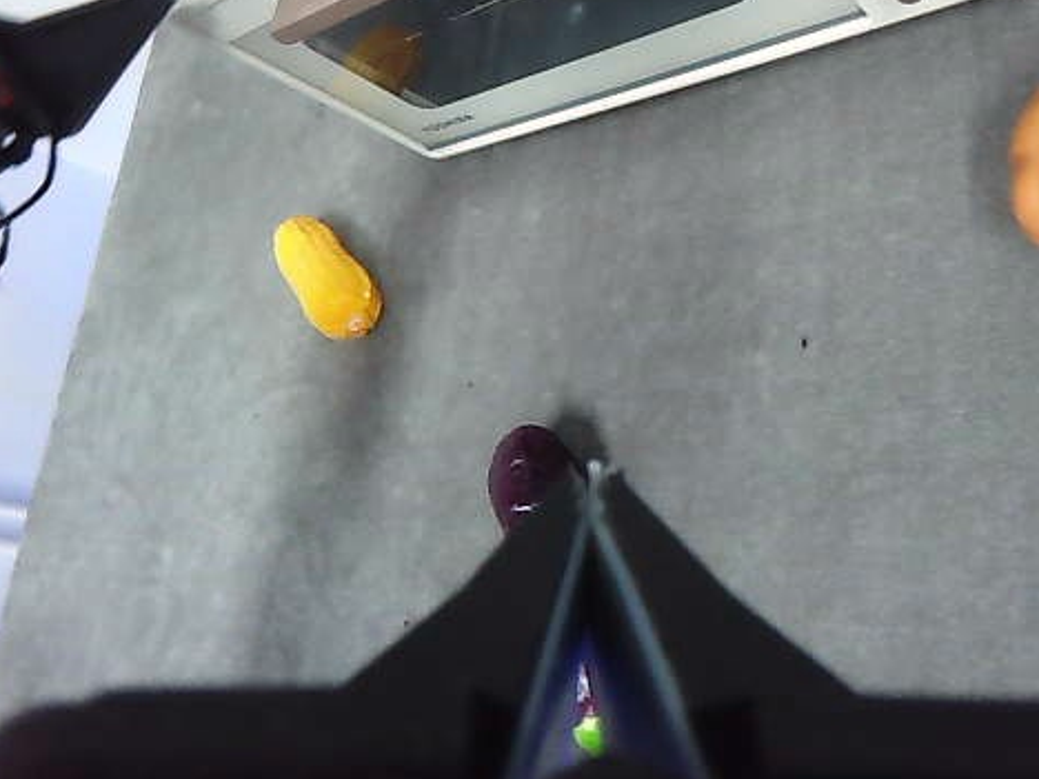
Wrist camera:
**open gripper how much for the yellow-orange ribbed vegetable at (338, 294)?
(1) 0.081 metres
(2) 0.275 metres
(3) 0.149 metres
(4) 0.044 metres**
(4) 0.044 metres

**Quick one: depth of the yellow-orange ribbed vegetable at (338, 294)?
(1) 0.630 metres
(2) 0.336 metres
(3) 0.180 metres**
(1) 0.630 metres

